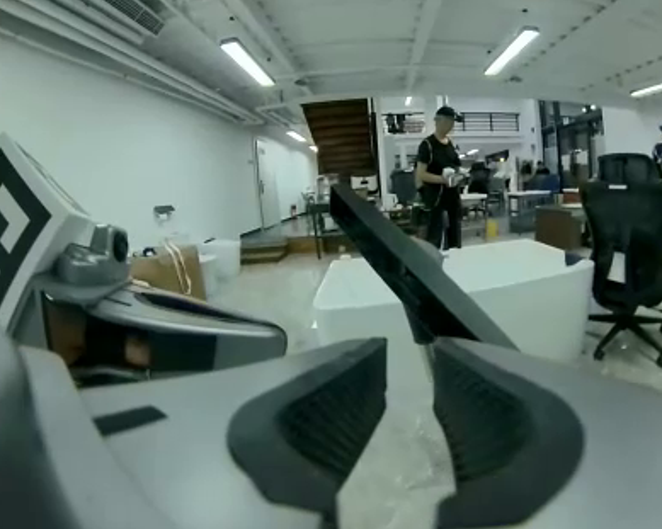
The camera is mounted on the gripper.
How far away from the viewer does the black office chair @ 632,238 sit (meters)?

0.683 meters

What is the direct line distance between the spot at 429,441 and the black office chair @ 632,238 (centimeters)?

133.7 centimeters

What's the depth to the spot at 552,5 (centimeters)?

106.7 centimeters

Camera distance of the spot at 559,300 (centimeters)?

95.6 centimeters

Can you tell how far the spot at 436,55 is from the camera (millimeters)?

2577 millimeters

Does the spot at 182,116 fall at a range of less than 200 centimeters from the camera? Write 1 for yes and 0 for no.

0

